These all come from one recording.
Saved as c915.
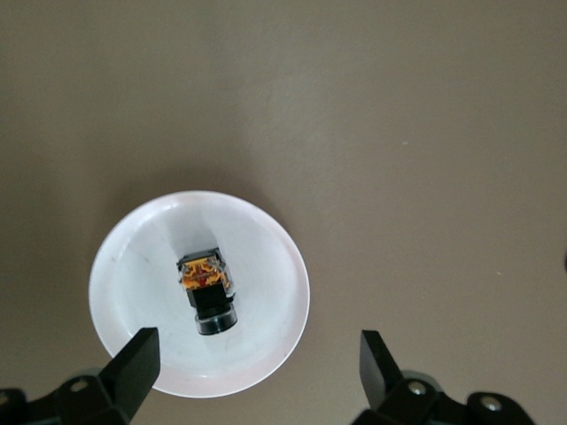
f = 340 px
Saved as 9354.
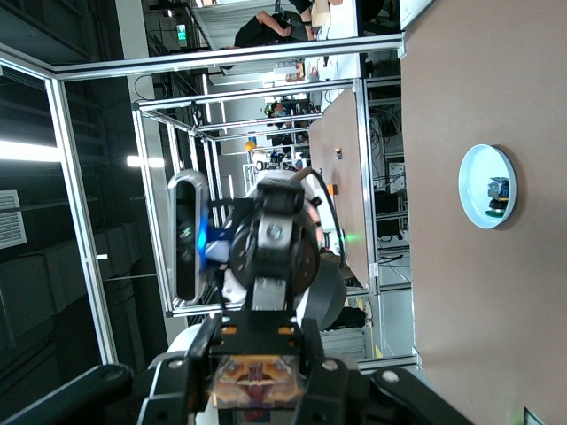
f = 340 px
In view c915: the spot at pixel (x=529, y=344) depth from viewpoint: 346 mm.
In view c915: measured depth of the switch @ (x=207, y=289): 278 mm.
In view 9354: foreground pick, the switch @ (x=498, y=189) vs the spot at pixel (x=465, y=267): The switch @ (x=498, y=189).
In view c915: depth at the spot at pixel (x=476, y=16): 291 mm.
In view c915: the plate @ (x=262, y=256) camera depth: 302 mm.
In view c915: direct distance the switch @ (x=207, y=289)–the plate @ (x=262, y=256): 55 mm.
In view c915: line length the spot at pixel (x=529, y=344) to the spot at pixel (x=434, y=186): 197 mm.
